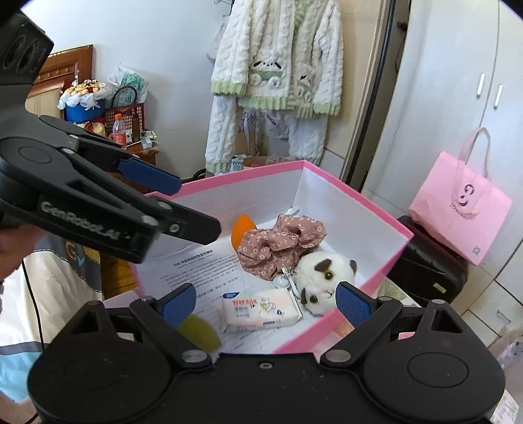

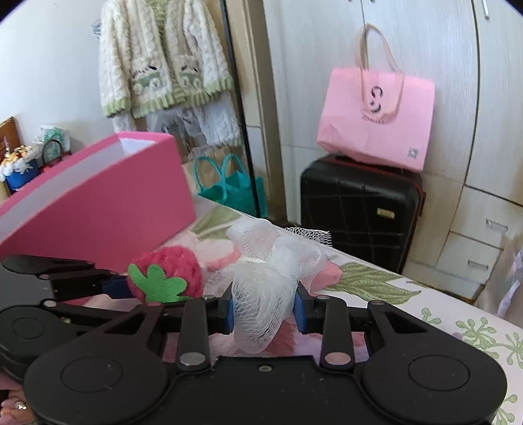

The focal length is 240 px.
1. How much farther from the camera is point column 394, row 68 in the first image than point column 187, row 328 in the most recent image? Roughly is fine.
785 millimetres
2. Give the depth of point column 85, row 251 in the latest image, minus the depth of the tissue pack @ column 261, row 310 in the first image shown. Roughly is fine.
-63 millimetres
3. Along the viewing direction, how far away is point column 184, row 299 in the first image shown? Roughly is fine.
114 millimetres
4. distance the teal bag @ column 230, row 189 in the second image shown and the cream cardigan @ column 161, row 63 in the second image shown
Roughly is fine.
591 millimetres
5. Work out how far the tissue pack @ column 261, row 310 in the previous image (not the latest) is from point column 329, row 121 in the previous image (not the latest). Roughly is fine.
1082 millimetres
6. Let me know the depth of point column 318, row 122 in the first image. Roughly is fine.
1051 millimetres
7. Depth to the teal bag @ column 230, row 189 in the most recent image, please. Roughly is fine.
951 millimetres
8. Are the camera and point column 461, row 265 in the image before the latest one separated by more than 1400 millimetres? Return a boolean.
false
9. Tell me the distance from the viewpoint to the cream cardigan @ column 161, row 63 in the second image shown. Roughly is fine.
774 millimetres
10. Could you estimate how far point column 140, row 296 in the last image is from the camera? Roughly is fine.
159 millimetres
